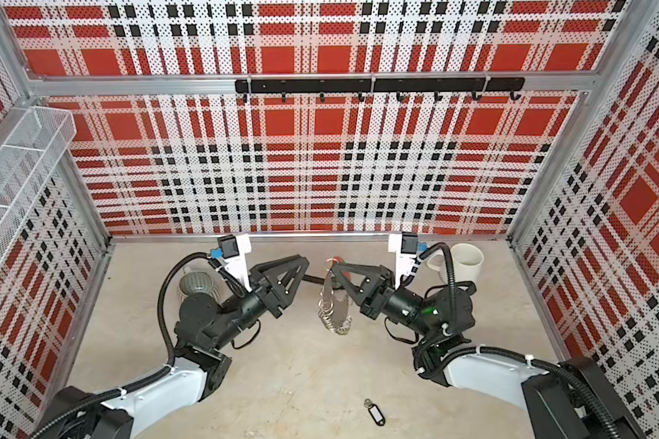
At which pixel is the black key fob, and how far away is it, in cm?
(373, 409), 90.8 cm
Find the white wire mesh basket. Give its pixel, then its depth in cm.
(5, 189), 80.3 cm
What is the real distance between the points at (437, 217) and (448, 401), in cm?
56.3
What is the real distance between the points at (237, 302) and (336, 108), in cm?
55.8
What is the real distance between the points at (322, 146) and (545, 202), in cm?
60.4
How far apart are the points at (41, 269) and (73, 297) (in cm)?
16.0
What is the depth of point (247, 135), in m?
1.050
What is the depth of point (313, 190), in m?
1.199
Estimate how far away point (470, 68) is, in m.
0.919
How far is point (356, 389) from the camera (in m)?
0.950
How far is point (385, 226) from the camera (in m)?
1.287
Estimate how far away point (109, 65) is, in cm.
90.8
